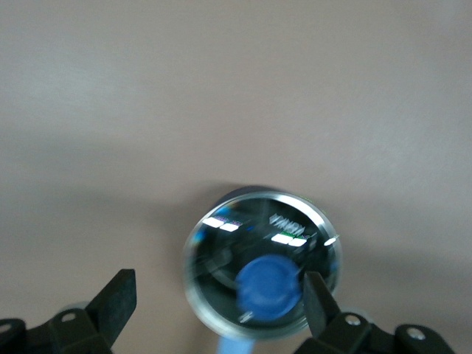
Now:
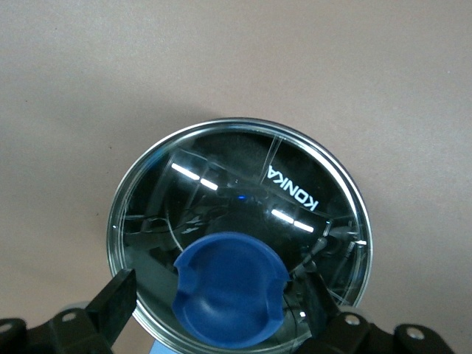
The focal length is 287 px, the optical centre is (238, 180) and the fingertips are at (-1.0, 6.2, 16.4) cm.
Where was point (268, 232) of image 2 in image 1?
[279, 251]
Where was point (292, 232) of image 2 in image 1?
[292, 249]
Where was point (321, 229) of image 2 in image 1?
[308, 243]
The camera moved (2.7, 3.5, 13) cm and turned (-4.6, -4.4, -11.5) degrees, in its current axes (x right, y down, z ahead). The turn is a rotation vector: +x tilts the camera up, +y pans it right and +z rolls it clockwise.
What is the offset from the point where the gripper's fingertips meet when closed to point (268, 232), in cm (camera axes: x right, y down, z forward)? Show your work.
In image 1: (279, 251)
Lens distortion: too large to triangulate
Estimated depth ≈ 21.1 cm
Right of the camera = (x - centre x) * depth / focal length = (268 - 238) * 21.1 / 287 = 2.2 cm
Down from the camera = (y - centre y) * depth / focal length = (232 - 180) * 21.1 / 287 = 3.8 cm
From the fingertips = (right, down, depth) - fingertips = (2.2, 3.8, 21.1) - (-1.0, 6.2, 16.4) = (3.2, -2.4, 4.7) cm
Between the fingers? no
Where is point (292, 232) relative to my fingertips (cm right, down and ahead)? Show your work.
In image 1: (292, 249)
Lens distortion: small
Corrected for the turn = (292, 249) rotated by (4.6, 4.4, 11.5) degrees = (301, 238)
Parallax in x = 301 - 292 = 9 px, too small to triangulate
Estimated depth ≈ 20.4 cm
Right of the camera = (x - centre x) * depth / focal length = (292 - 238) * 20.4 / 287 = 3.8 cm
Down from the camera = (y - centre y) * depth / focal length = (232 - 180) * 20.4 / 287 = 3.7 cm
From the fingertips = (right, down, depth) - fingertips = (3.8, 3.7, 20.4) - (-1.0, 6.2, 16.4) = (4.8, -2.5, 4.0) cm
Between the fingers? no
